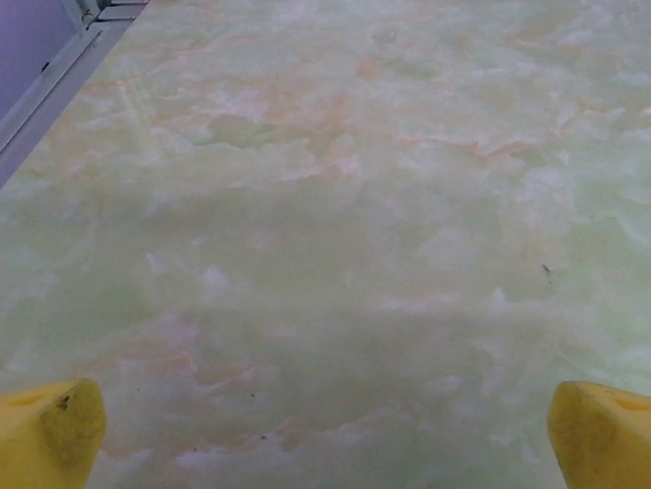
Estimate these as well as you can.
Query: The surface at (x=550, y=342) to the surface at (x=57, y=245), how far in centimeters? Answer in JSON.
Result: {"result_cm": 21.5}
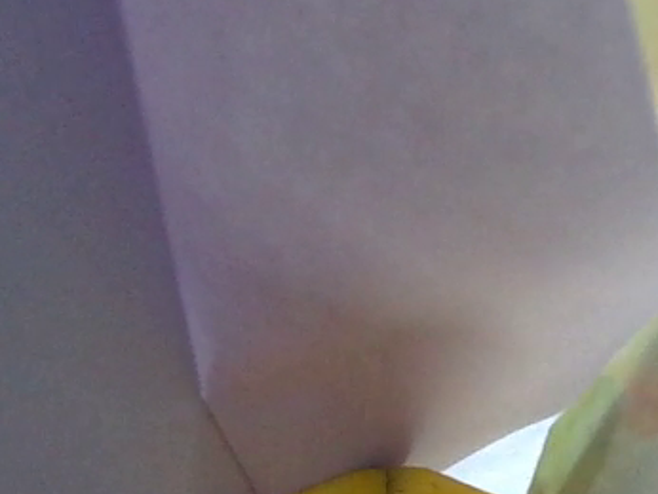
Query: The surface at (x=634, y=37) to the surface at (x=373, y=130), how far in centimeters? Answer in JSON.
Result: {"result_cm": 4.9}
